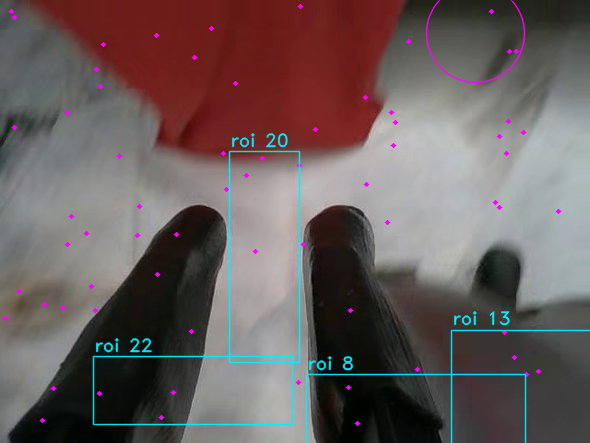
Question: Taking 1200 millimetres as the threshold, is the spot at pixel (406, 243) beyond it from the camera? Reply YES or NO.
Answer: NO

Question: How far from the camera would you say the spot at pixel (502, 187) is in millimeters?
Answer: 614 millimetres

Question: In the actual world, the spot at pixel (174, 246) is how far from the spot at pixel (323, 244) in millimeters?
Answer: 32 millimetres

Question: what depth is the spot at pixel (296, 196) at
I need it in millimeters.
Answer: 630 millimetres

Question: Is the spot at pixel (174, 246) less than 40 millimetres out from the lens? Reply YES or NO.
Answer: NO

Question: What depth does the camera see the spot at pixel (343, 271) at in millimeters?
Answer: 69 millimetres

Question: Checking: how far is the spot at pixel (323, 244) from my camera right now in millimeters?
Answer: 81 millimetres

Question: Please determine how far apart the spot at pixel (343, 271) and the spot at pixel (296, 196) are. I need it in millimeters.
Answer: 563 millimetres

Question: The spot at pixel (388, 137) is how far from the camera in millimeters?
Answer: 624 millimetres

